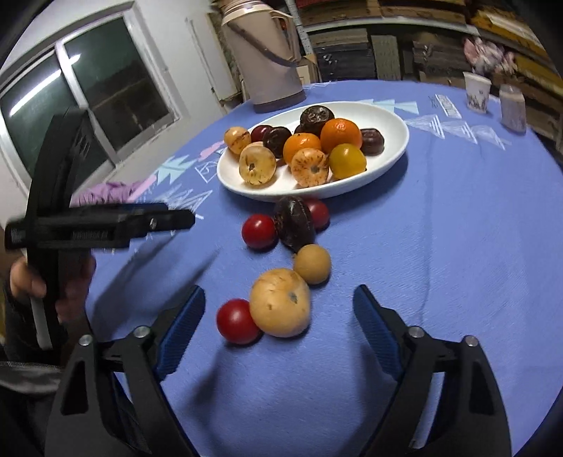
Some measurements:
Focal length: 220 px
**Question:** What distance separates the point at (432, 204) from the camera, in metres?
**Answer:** Approx. 0.166 metres

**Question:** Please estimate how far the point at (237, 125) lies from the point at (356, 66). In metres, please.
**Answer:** Approx. 1.114 metres

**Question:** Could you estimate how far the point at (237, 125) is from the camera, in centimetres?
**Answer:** Approx. 51.5 centimetres

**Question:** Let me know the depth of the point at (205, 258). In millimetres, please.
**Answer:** Approx. 210 millimetres

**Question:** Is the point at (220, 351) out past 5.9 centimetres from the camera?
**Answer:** Yes

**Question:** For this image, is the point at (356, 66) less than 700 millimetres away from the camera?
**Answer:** No

